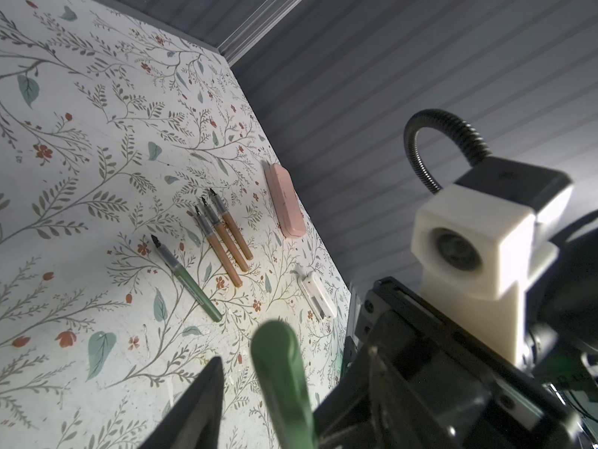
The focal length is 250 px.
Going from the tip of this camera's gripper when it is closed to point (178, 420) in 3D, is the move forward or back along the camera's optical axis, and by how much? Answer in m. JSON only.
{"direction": "back", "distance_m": 0.031}

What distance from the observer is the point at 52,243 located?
19.8cm

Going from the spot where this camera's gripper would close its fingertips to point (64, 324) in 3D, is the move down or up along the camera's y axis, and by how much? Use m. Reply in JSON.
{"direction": "down", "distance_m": 0.020}

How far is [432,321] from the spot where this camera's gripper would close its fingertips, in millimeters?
77

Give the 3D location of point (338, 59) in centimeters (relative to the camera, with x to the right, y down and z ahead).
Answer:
(9.7, -38.2, 62.4)

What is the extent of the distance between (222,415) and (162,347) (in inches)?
3.87

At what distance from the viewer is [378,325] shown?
0.129 m

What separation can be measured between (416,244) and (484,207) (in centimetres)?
3.0

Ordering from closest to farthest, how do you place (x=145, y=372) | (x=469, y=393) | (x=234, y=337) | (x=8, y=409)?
(x=469, y=393), (x=8, y=409), (x=145, y=372), (x=234, y=337)

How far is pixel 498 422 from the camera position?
108 millimetres

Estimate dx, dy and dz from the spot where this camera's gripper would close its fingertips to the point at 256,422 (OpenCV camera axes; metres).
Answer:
(-0.049, 0.172, 0.206)

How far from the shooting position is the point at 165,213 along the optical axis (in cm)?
30.2

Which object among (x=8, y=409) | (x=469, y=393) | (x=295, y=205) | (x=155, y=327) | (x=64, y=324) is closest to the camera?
(x=469, y=393)

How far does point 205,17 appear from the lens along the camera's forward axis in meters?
0.538

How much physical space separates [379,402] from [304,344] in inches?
15.58

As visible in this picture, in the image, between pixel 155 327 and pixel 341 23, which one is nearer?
pixel 155 327

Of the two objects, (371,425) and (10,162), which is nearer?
(371,425)

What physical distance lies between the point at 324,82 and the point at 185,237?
532 millimetres

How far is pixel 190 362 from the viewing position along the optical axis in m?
0.259

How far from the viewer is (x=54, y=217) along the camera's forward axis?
0.206 meters

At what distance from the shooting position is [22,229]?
7.31 inches

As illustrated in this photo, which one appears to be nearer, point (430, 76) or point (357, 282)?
point (430, 76)

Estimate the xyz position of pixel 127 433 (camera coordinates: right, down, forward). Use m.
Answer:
(-0.134, 0.153, 0.193)

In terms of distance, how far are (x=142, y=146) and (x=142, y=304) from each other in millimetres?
183

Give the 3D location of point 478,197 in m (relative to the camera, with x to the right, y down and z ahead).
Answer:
(0.061, -0.009, 0.086)

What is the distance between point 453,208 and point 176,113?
16.52 inches

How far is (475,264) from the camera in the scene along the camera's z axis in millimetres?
90
